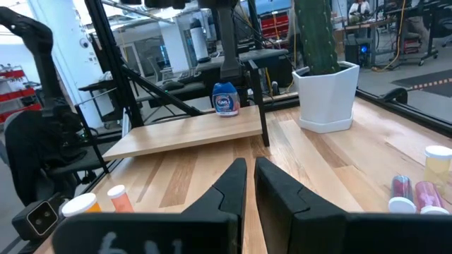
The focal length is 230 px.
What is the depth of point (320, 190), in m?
0.366
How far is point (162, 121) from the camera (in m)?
0.823
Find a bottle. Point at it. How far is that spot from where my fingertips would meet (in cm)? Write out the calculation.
Where the fingertips would meet: at (249, 167), depth: about 10.9 cm
Bottle: at (224, 95), depth: about 67.1 cm
Forward = object depth - fingertip depth = 67.1 - 10.9 = 56.2 cm
Right of the fingertips: about -1.8 cm
Down from the fingertips: about -11.5 cm
Distance = sqrt(forward^2 + right^2 + down^2) = sqrt(56.2^2 + (-1.8)^2 + (-11.5)^2) = 57.4 cm
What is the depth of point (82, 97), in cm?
345.2
